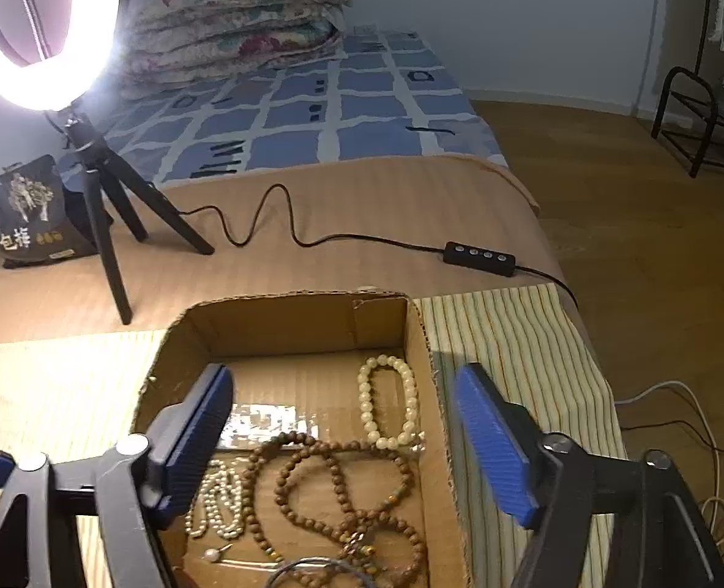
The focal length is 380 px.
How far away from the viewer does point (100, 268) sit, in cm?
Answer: approximately 38.3cm
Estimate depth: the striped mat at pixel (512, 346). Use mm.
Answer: approximately 277mm
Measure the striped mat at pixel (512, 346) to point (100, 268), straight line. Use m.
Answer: approximately 0.457m
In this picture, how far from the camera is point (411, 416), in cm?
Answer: approximately 23.1cm
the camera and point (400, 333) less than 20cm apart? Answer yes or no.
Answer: no
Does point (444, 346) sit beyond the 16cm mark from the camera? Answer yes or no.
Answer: yes
